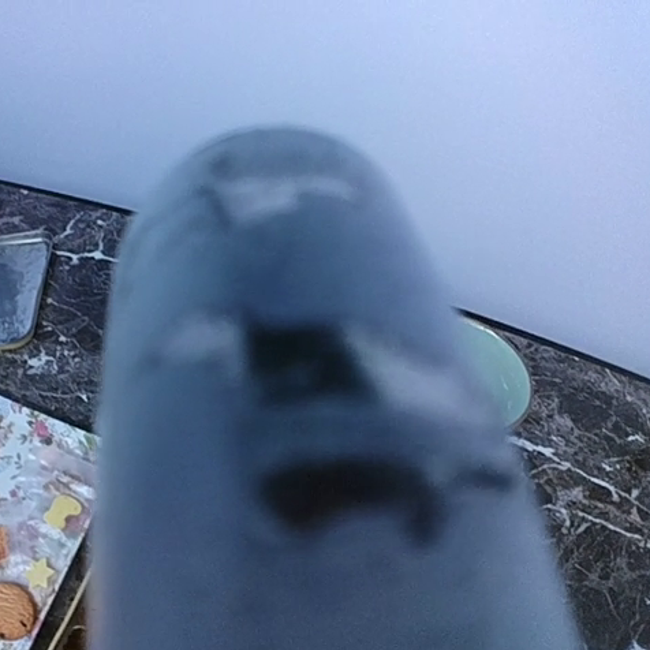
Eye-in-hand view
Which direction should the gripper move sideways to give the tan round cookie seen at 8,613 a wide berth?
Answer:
right
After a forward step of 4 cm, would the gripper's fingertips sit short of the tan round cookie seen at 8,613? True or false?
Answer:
true
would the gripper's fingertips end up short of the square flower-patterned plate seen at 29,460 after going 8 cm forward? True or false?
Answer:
true
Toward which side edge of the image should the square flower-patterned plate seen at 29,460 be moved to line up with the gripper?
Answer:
right
